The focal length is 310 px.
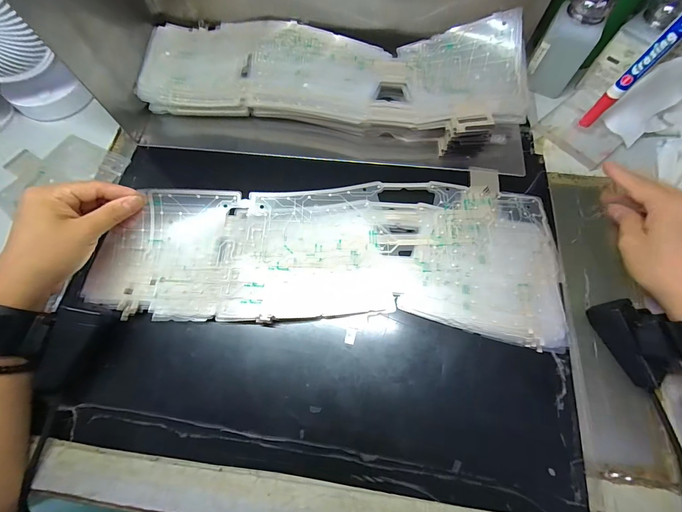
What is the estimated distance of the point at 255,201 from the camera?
0.332 m

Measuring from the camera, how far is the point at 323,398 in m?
0.275

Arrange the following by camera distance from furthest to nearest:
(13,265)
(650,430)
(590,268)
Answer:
1. (590,268)
2. (650,430)
3. (13,265)

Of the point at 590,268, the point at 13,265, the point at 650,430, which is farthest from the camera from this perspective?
the point at 590,268

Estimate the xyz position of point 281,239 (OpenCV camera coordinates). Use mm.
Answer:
(-61, -16, 317)

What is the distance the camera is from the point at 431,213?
0.330 metres

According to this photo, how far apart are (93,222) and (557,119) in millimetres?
519

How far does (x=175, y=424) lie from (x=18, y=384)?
0.124 meters

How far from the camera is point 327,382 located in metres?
0.280

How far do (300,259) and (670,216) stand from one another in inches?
12.33

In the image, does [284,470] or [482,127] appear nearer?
[284,470]

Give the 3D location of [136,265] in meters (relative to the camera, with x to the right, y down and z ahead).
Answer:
(-0.205, 0.010, 0.312)

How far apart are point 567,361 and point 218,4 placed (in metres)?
0.555

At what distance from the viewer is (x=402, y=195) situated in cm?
34.2

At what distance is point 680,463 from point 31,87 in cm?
76.2

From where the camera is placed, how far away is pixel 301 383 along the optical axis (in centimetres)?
27.9

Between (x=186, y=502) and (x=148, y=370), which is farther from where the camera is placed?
(x=148, y=370)

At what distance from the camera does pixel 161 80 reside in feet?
1.245

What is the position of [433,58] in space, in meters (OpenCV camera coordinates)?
(0.113, -0.241, 0.378)

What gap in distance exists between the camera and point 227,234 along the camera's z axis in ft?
1.058

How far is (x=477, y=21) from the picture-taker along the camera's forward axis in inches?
14.46

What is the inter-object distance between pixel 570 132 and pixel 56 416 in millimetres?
605
